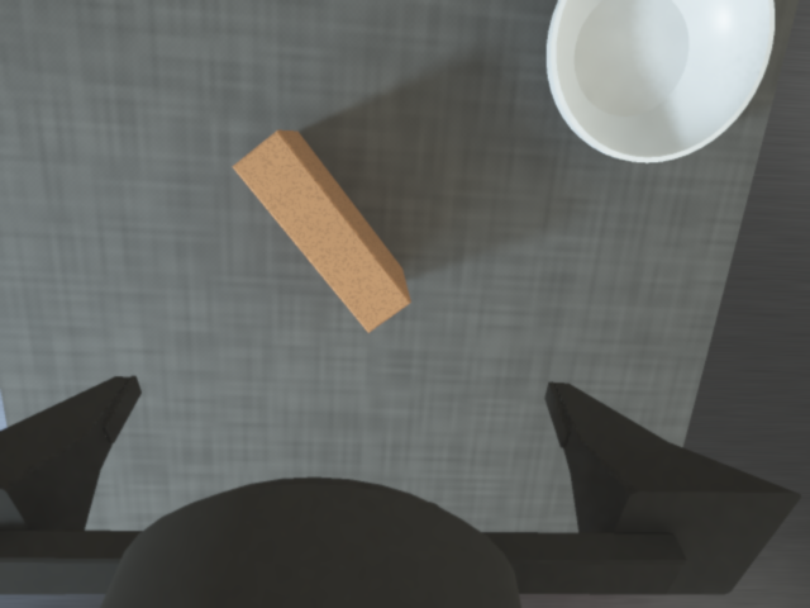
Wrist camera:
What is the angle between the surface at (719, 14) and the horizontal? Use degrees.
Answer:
46
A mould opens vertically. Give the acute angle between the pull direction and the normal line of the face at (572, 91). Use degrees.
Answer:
37
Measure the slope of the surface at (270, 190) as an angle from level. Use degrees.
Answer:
0
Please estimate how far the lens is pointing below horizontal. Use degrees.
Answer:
72
